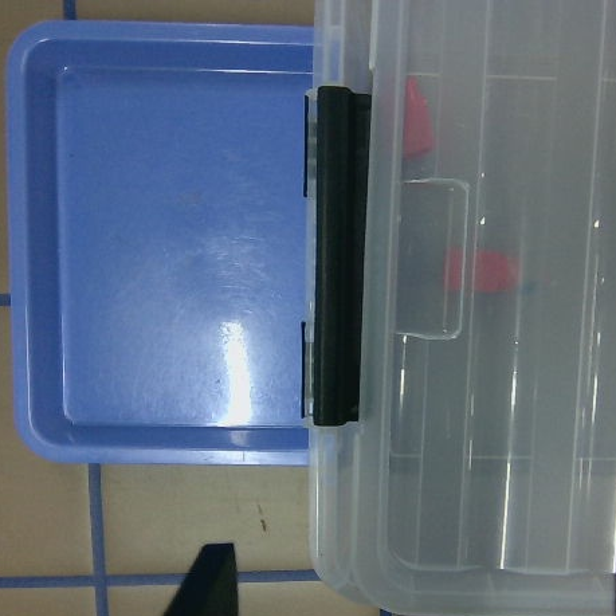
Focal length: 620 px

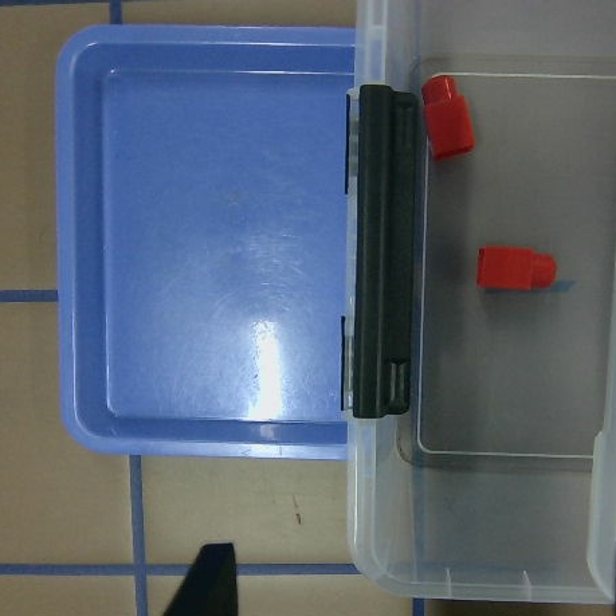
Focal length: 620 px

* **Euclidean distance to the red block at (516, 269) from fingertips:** 333 millimetres.
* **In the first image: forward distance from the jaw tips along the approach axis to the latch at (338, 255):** 177 millimetres.
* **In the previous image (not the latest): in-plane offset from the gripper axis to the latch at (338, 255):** Left: 35 millimetres, up: 76 millimetres.
